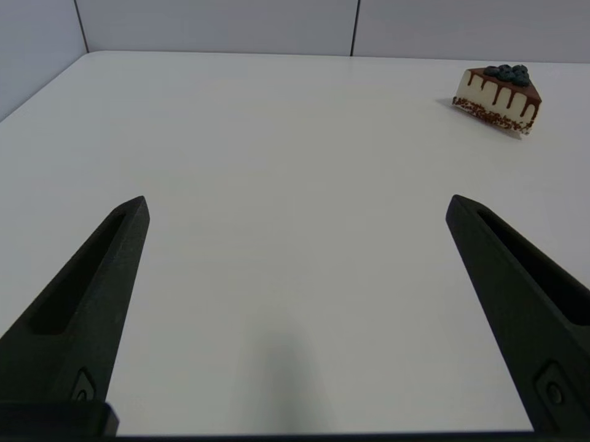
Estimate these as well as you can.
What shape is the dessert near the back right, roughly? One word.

wedge

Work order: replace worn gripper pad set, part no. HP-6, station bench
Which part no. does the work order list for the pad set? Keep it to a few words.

part no. HP-6

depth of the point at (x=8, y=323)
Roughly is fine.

210 millimeters

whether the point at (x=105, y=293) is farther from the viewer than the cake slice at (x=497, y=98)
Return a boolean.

False

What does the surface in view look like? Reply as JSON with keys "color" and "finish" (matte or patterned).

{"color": "white", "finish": "matte"}

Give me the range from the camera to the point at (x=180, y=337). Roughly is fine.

209 millimeters

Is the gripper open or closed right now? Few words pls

open, jaws wide apart

